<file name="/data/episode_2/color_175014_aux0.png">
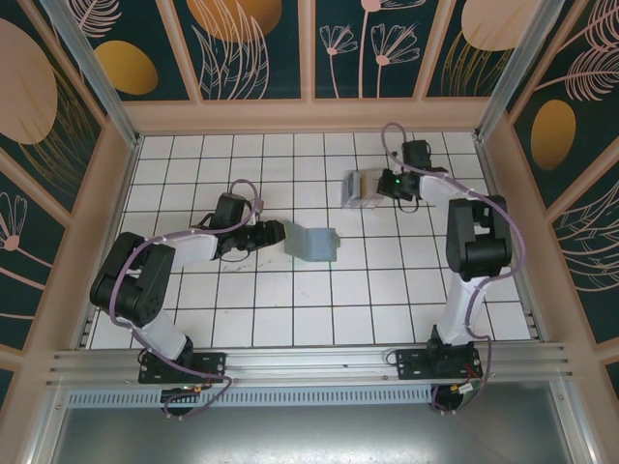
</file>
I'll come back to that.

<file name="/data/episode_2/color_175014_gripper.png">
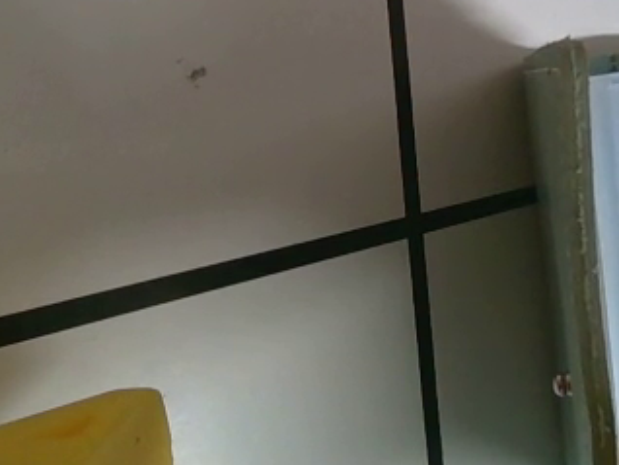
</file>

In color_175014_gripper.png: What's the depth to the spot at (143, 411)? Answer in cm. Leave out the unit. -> 9.1
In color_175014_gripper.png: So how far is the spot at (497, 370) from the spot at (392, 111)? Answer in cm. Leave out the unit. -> 6.1
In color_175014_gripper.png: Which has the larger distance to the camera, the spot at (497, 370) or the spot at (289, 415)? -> spot at (497, 370)
